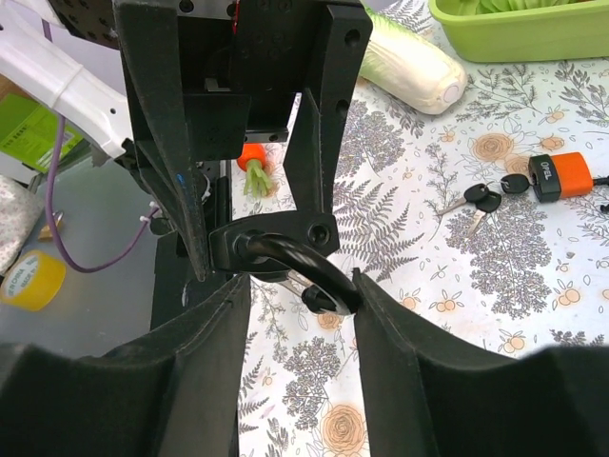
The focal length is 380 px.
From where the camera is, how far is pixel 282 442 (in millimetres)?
344

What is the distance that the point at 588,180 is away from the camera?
327 mm

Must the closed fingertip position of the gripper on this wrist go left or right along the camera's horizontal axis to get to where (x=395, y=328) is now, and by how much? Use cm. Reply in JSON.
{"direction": "right", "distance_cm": 2.3}

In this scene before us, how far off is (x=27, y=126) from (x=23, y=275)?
13.61 inches

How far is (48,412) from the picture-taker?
38 millimetres

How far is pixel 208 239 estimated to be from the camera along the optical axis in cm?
17.8

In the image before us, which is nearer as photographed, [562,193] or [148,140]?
[148,140]

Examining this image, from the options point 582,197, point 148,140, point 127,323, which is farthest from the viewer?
point 127,323

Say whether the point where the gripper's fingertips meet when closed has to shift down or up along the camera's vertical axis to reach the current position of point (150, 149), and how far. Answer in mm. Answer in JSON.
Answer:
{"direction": "up", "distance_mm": 62}

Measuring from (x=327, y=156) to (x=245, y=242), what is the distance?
0.071 meters

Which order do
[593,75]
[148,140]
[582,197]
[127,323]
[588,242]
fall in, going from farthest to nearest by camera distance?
[127,323]
[593,75]
[582,197]
[588,242]
[148,140]

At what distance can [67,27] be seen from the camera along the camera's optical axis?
273 mm

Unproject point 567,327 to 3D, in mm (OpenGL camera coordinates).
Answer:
(209, -76, -294)

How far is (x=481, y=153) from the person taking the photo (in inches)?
16.10

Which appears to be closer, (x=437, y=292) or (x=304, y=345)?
(x=437, y=292)

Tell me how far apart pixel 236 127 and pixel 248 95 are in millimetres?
21

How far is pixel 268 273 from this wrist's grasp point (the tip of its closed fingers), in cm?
2.6

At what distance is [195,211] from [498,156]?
351 mm

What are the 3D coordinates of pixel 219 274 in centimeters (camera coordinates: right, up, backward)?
(-11.1, -5.4, -48.6)

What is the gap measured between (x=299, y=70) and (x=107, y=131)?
0.331 m

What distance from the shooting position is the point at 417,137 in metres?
0.459

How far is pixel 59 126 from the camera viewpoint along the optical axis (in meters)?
0.437

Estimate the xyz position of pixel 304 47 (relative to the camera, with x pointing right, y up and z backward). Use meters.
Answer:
(0.000, 0.091, -0.183)

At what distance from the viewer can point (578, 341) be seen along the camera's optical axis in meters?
0.287

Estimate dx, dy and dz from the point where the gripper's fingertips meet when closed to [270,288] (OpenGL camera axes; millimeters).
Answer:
(-39, -47, -289)

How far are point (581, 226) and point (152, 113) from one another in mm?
356

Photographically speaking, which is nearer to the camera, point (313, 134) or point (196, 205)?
point (196, 205)
